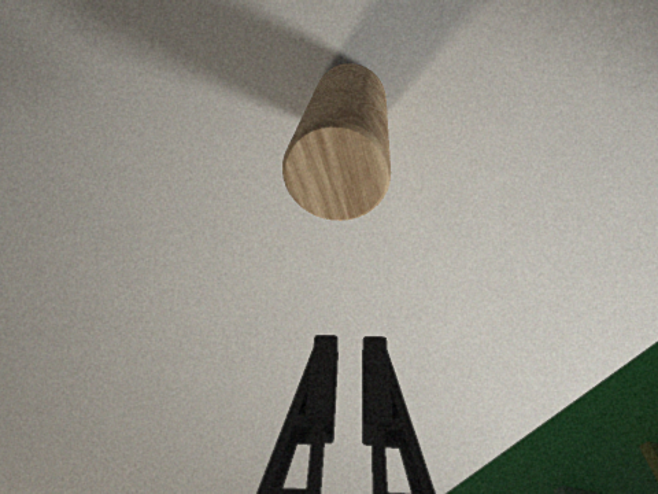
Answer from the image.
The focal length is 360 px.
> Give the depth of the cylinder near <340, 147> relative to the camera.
9.6 centimeters, roughly.
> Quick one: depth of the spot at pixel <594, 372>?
Roughly 25.0 centimeters.
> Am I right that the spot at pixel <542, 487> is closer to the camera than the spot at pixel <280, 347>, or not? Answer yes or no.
No
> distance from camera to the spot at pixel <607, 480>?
196.5 centimeters or so.
